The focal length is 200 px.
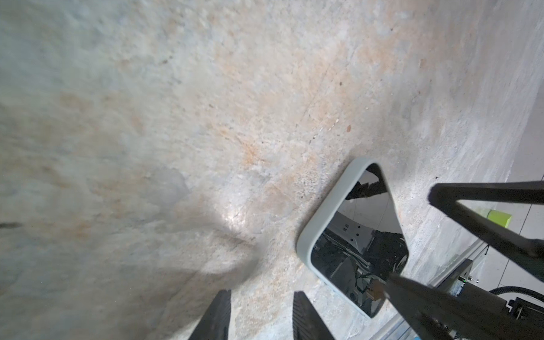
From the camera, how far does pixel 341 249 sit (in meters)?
0.124

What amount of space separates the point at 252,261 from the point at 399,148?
14.0 centimetres

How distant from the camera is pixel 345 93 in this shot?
11.7cm

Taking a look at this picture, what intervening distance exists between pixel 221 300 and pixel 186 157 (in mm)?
56

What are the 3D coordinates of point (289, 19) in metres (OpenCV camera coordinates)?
(0.007, -0.058, 0.088)

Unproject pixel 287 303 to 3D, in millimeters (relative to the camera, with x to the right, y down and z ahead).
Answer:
(10, 80, 125)

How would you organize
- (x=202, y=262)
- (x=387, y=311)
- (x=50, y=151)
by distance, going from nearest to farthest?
(x=50, y=151)
(x=202, y=262)
(x=387, y=311)

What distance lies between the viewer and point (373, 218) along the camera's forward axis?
0.137m

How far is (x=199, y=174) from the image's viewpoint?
3.05 inches

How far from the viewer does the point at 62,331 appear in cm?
6.0

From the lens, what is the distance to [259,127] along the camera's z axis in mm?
89

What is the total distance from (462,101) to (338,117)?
192 mm

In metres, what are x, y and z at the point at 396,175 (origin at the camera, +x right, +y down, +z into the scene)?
(0.104, 0.005, 0.174)

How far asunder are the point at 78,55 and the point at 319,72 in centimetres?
9.0

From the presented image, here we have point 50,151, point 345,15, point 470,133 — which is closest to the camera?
point 50,151

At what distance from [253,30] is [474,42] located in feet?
0.780

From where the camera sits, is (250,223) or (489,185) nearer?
(250,223)

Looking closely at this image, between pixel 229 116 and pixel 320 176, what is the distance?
0.064m

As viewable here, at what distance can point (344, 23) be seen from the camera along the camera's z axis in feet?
0.348

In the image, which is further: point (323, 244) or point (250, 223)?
point (323, 244)

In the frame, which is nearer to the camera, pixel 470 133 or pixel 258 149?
pixel 258 149

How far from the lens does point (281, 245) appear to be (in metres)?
0.111

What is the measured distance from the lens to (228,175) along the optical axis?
0.085 metres
